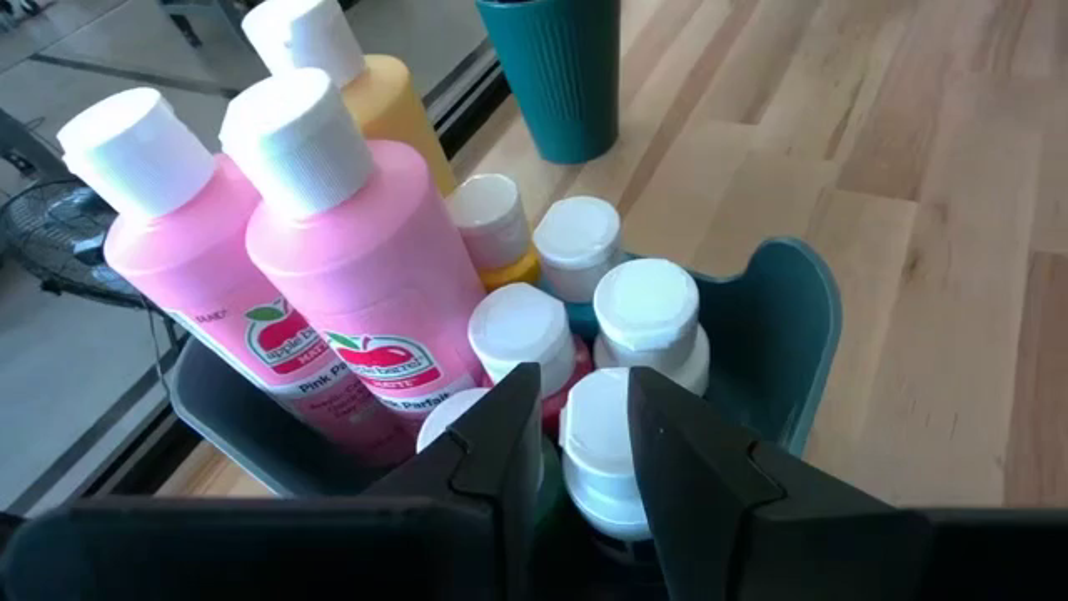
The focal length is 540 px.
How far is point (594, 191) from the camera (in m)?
0.325
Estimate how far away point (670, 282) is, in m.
0.141
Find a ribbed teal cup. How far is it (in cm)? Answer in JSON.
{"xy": [554, 35], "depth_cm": 27.1}
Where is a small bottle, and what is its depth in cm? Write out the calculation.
Location: (354, 242)
Opposite edges: (290, 300), (428, 174)
Apparent span = √((428 - 290)² + (300 - 174)²) = 187 px
Actual span ≈ 4.6 cm
Depth = focal length · actual span / apparent span = 540 · 4.6 / 187 = 13.3 cm
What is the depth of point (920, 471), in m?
0.193
